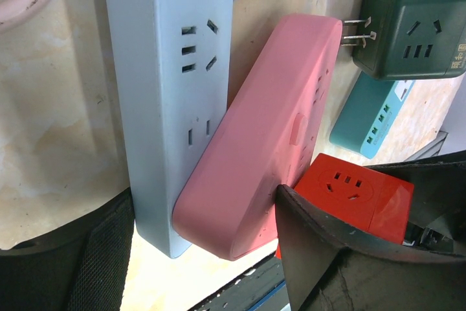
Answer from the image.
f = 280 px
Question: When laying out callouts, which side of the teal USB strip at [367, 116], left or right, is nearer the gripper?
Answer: left

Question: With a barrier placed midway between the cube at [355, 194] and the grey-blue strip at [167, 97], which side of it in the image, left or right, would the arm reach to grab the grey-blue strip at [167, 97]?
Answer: left

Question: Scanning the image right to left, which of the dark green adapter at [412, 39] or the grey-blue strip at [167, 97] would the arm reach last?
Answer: the grey-blue strip

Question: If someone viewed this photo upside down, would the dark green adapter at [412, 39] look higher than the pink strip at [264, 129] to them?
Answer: no

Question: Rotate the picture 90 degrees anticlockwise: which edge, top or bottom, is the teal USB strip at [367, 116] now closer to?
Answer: top

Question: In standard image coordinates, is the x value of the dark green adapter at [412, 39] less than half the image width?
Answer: no

